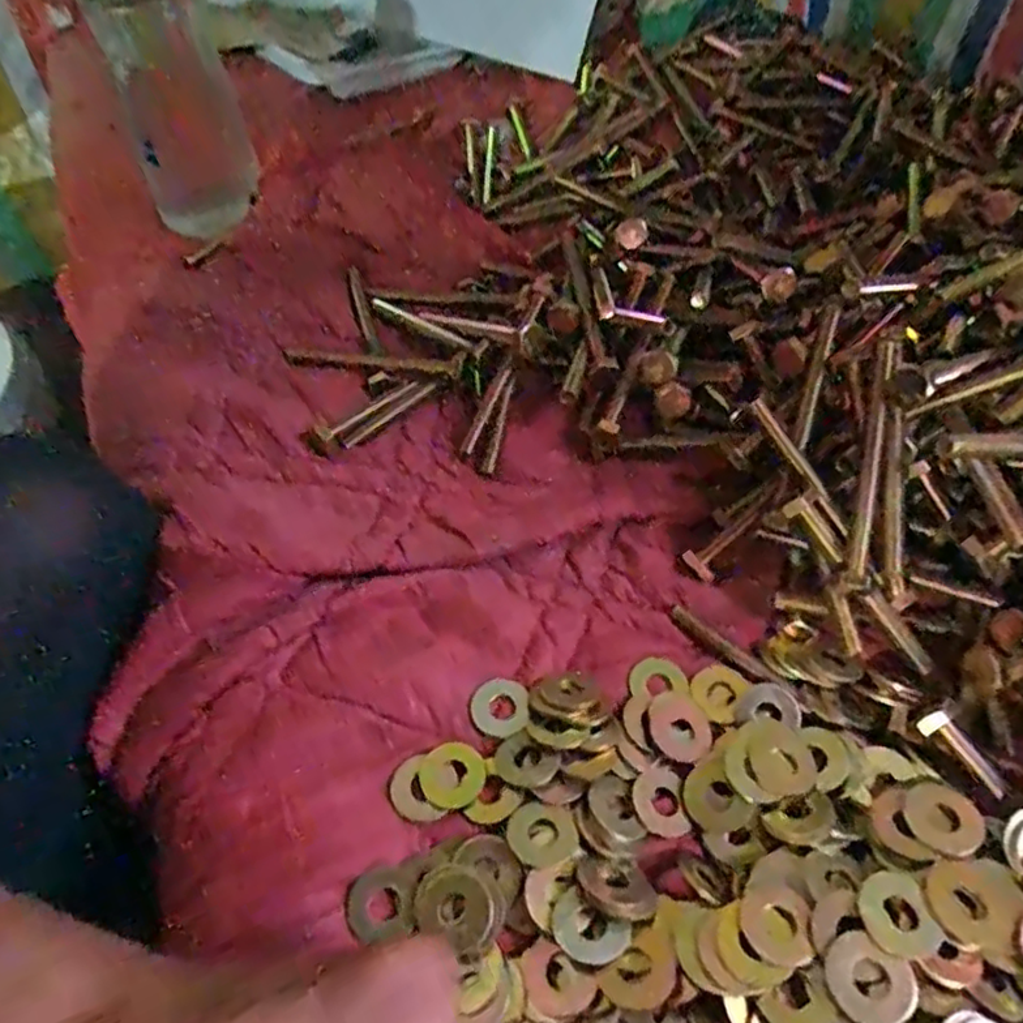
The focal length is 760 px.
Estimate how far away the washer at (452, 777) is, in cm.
28.3
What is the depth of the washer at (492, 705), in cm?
30.1
